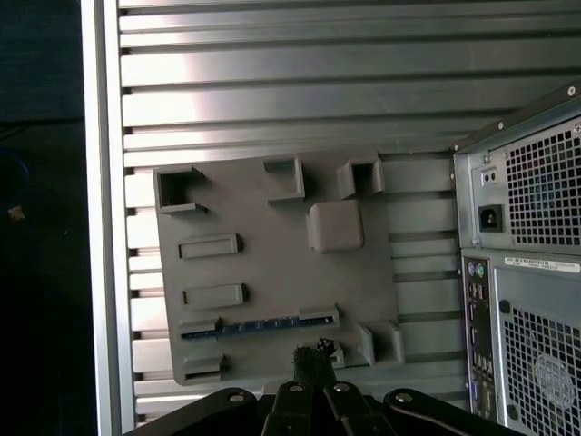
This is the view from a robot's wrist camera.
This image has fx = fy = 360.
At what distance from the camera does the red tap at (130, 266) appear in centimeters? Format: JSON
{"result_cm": null}

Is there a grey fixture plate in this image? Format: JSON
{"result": true}

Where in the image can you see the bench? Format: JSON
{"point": [273, 91]}

